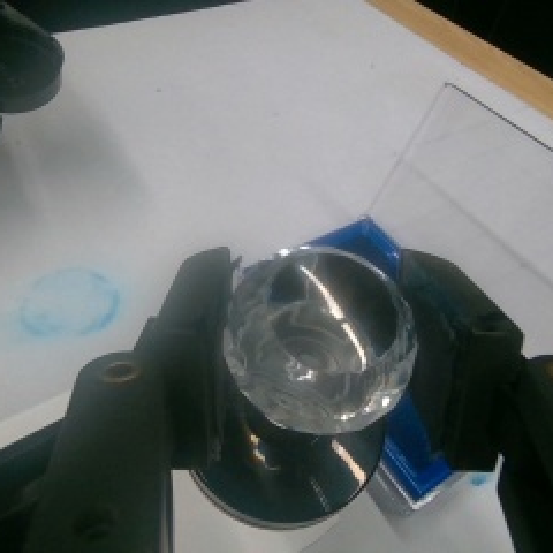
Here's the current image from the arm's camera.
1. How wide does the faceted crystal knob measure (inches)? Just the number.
1.3
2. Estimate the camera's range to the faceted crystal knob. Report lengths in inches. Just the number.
3.5
